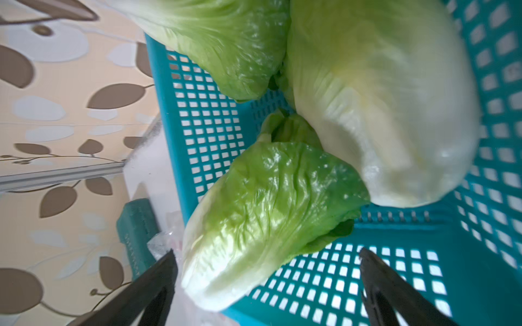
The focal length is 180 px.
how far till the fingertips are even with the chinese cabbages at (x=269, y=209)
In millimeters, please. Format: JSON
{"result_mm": 23}

